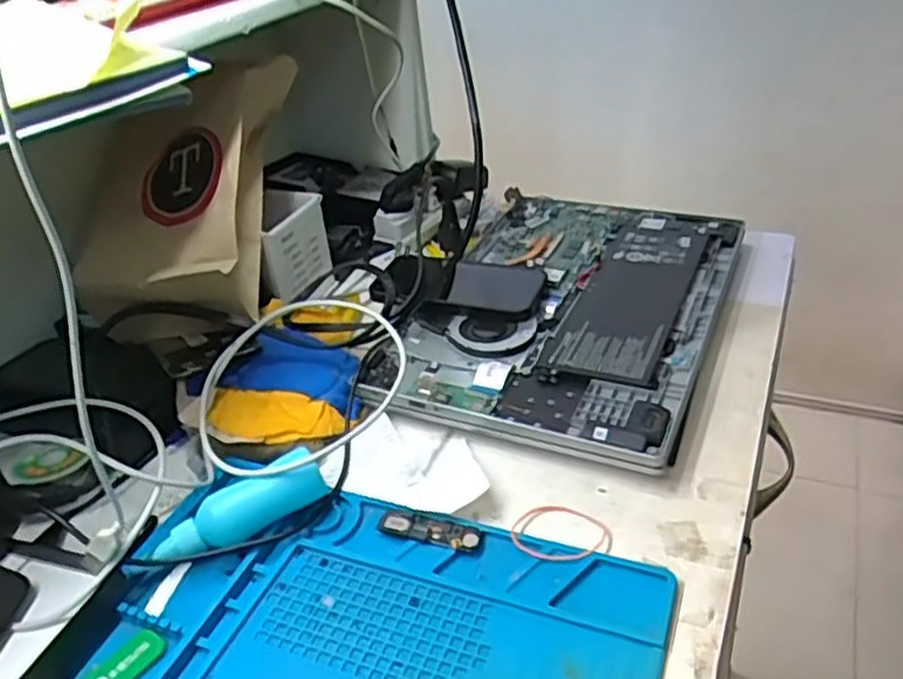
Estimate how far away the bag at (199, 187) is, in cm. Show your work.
Edges: (280, 54), (238, 317)
True size ~ 23.1 cm
Size in pixels = sqrt((280 - 238)**2 + (317 - 54)**2) = 266 px
Focal length ~ 740 px
Distance from the camera = focal length * true size / size in pixels = 740 * 23.1 / 266 = 64.3 cm
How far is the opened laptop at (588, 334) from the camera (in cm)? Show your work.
Edges: (411, 320), (693, 387)
True size ~ 25.6 cm
Size in pixels = sqrt((693 - 411)**2 + (387 - 320)**2) = 290 px
Distance from the camera = focal length * true size / size in pixels = 740 * 25.6 / 290 = 65.3 cm
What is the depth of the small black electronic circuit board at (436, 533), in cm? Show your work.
Edges: (381, 518), (481, 541)
True size ~ 6.5 cm
Size in pixels = sqrt((481 - 381)**2 + (541 - 518)**2) = 103 px
Distance from the camera = focal length * true size / size in pixels = 740 * 6.5 / 103 = 46.7 cm
